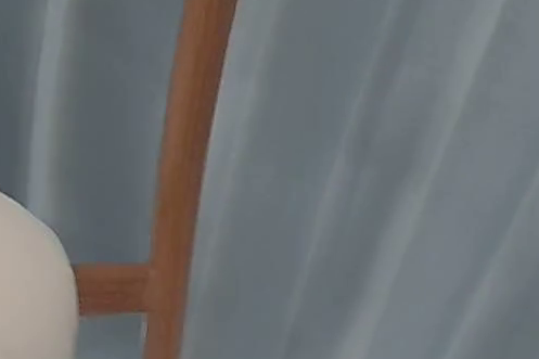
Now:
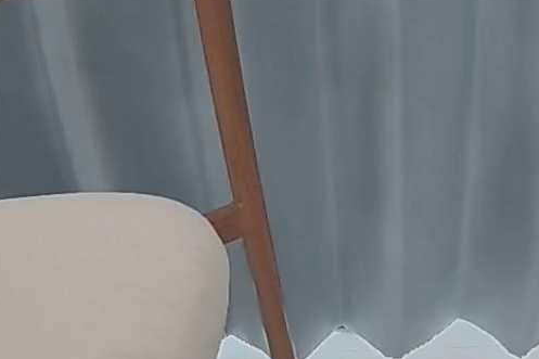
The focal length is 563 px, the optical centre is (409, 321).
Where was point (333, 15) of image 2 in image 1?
[386, 74]
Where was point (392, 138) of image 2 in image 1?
[395, 245]
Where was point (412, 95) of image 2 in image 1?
[439, 206]
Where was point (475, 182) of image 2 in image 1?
[472, 326]
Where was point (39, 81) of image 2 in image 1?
[28, 12]
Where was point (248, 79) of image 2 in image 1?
[255, 108]
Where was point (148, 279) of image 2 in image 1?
out of view
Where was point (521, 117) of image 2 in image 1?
out of view
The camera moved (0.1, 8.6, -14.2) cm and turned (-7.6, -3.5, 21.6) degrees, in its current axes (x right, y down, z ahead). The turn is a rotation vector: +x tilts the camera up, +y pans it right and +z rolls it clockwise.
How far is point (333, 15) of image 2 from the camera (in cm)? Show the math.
Match in image 1: (386, 74)
Lens distortion: too large to triangulate
Depth ≈ 63.9 cm
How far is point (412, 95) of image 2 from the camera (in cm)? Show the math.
Match in image 1: (439, 206)
Lens distortion: too large to triangulate
Depth ≈ 65.5 cm
